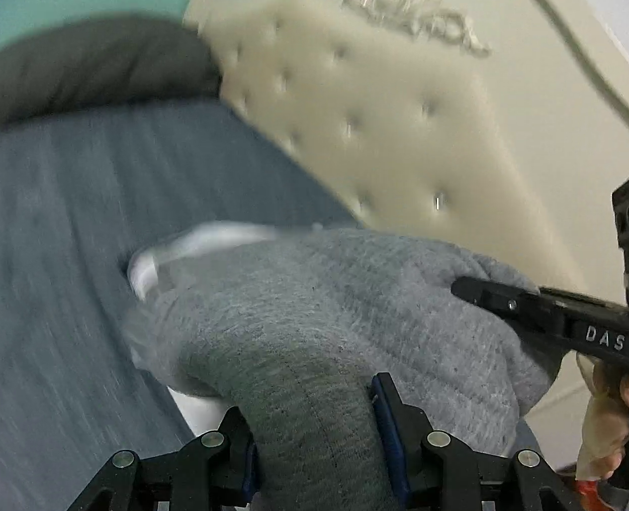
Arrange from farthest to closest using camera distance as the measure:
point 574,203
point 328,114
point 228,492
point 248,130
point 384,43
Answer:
point 248,130 > point 328,114 > point 384,43 > point 574,203 > point 228,492

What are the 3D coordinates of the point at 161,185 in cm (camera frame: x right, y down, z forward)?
(-24.0, -11.7, 44.2)

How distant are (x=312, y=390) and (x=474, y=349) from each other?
0.09 m

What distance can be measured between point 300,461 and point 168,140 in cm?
59.6

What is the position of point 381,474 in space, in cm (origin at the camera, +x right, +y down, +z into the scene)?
(2.0, 6.3, 7.3)

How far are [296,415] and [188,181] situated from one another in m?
0.46

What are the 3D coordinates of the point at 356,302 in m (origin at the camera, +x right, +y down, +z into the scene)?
(0.021, 0.023, 0.153)

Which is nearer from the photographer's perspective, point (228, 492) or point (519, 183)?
point (228, 492)

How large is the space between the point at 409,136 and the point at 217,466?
45.7 centimetres

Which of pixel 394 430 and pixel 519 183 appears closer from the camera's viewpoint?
pixel 394 430

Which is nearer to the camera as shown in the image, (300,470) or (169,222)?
(300,470)

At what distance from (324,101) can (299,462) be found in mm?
541

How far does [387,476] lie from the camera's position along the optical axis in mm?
73

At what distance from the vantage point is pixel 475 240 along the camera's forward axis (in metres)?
0.40

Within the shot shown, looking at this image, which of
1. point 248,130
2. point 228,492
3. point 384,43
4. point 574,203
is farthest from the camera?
point 248,130

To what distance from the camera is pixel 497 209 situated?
0.36 m

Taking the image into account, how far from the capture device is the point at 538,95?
0.29m

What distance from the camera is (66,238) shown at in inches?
12.31

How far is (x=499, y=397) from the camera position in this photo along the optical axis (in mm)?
121

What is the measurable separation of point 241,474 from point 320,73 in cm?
57.2

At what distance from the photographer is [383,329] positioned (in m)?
0.14

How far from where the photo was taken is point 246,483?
0.06 m

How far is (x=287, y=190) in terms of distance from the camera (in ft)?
1.72
